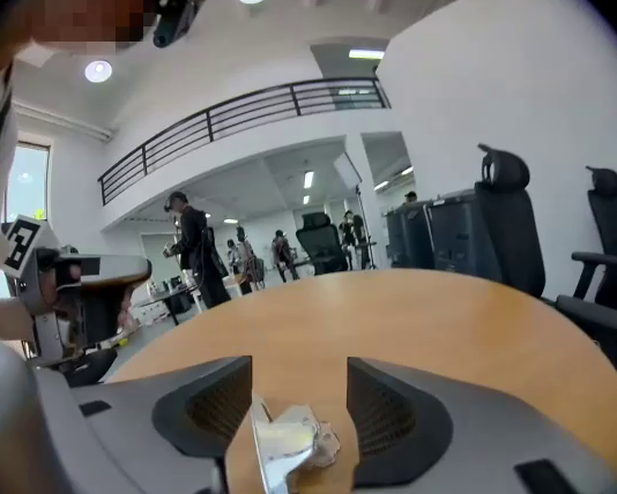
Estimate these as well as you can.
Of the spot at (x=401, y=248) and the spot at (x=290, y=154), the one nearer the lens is the spot at (x=401, y=248).
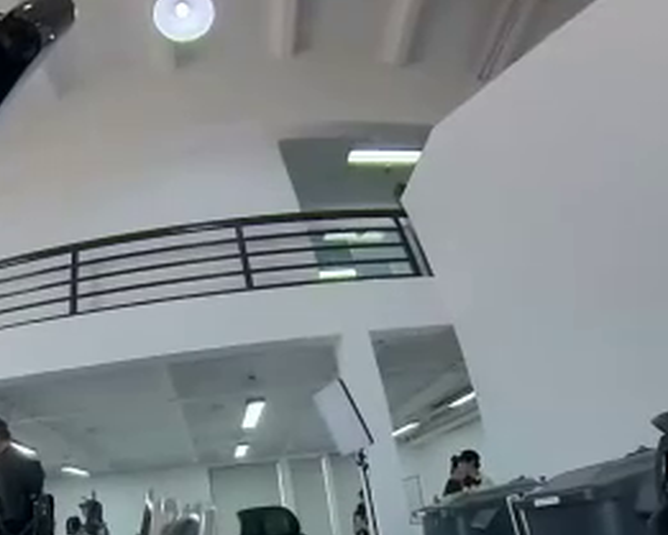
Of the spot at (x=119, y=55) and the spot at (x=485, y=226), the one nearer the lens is the spot at (x=485, y=226).
